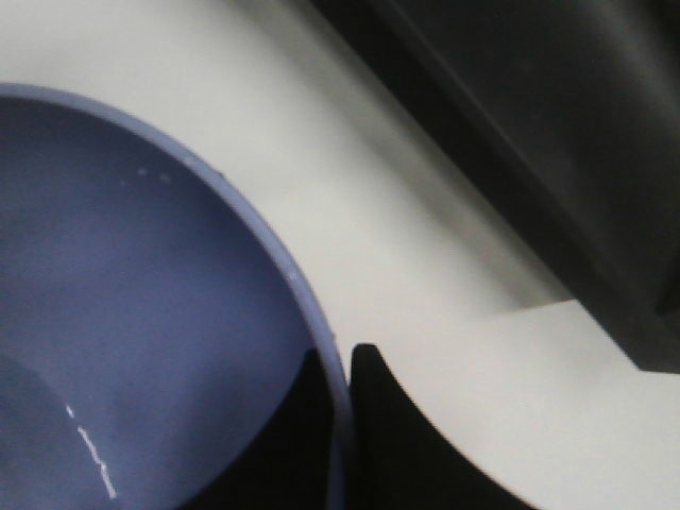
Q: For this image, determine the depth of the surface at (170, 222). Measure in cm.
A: Estimated at 14.3 cm.
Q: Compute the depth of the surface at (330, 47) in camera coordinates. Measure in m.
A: Close to 0.288 m.
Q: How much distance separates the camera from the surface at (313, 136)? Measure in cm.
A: The surface at (313, 136) sits about 31.6 cm away.
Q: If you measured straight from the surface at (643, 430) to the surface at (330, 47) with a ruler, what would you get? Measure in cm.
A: It's about 38.2 cm.
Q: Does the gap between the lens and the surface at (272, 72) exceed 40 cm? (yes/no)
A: no
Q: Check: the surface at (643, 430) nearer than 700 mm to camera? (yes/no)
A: yes
